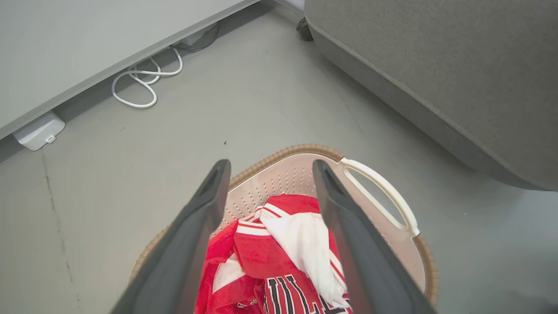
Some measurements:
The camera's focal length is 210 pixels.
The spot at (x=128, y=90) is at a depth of twenty-two inches.
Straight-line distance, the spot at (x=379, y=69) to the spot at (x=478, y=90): six inches.
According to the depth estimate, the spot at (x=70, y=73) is seventeen inches from the camera.
